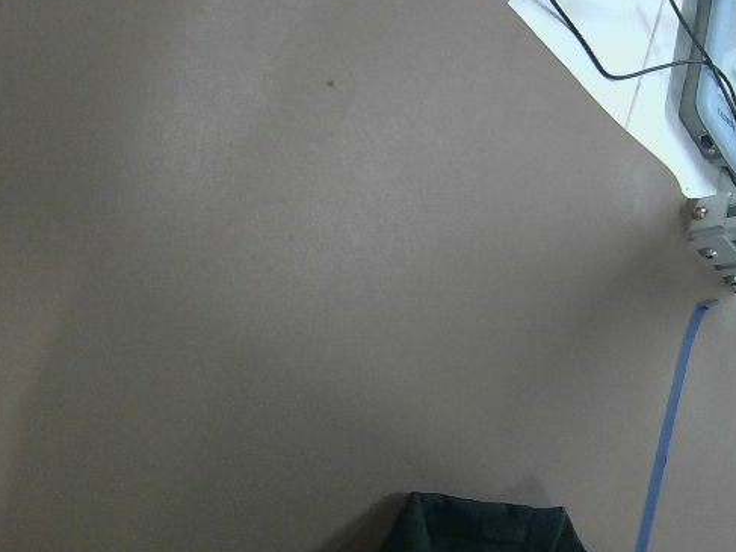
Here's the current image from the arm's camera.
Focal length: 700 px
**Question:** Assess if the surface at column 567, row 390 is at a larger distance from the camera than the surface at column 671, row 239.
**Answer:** No.

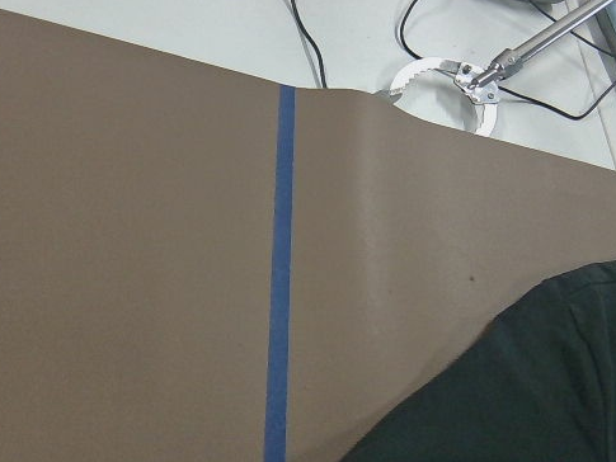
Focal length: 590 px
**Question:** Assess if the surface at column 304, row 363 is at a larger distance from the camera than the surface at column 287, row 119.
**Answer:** No.

